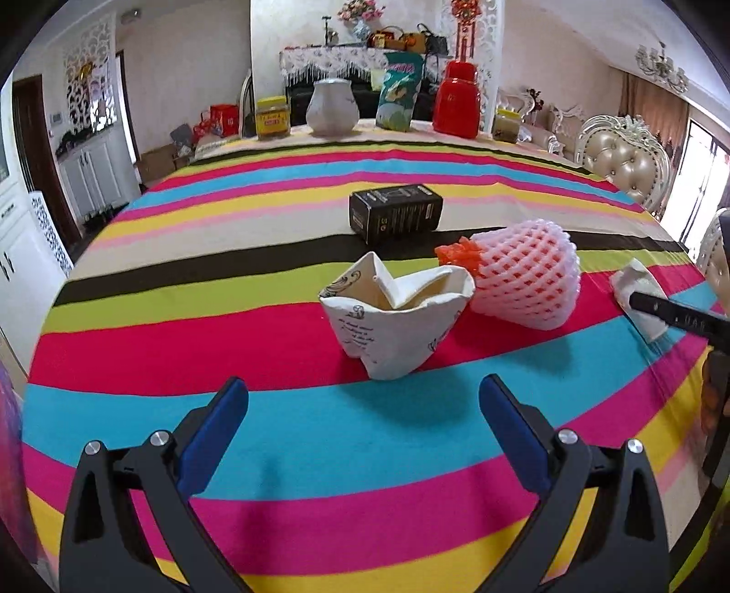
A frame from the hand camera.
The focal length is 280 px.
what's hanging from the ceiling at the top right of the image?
That's a chandelier.
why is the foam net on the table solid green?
It isn't green, the foam net is white with an orange-red end.
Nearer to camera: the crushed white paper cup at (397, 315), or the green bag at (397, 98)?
The crushed white paper cup
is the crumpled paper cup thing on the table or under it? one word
On
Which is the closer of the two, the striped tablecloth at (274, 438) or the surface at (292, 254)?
The striped tablecloth at (274, 438)
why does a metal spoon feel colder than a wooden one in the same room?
Metal conducts heat away from your hand faster than wood does.
